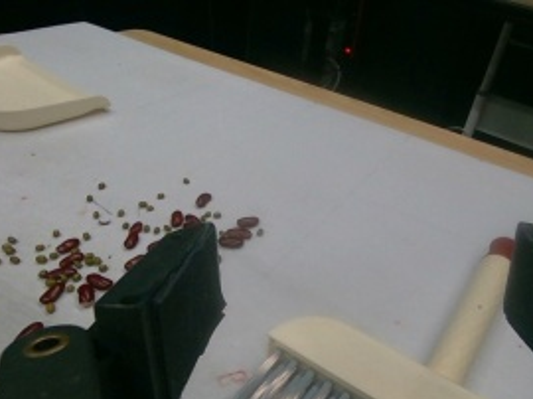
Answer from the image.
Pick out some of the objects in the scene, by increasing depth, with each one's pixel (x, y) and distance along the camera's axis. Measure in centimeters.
- red kidney bean: [85, 293], 23.5 cm
- red kidney bean: [226, 241], 28.6 cm
- red kidney bean: [243, 234], 29.6 cm

